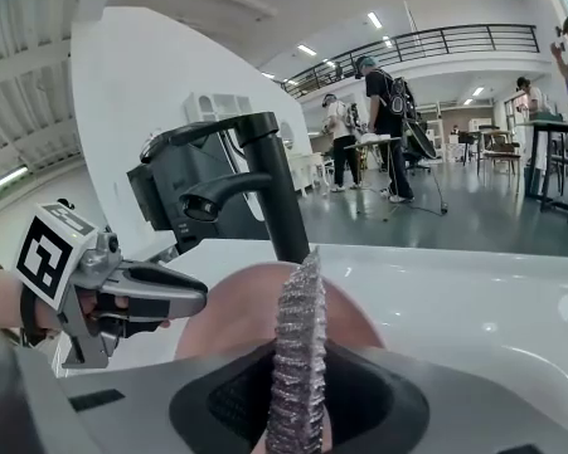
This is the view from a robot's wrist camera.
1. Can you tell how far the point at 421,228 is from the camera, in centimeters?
120.0 centimeters.
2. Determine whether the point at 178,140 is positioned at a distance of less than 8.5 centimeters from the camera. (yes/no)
No.
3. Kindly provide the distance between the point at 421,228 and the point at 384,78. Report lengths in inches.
57.2 inches.
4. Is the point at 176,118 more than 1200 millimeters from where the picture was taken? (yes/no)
Yes.
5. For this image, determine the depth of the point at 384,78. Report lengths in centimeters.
141.6 centimeters.
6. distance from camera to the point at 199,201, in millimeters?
131 millimeters.
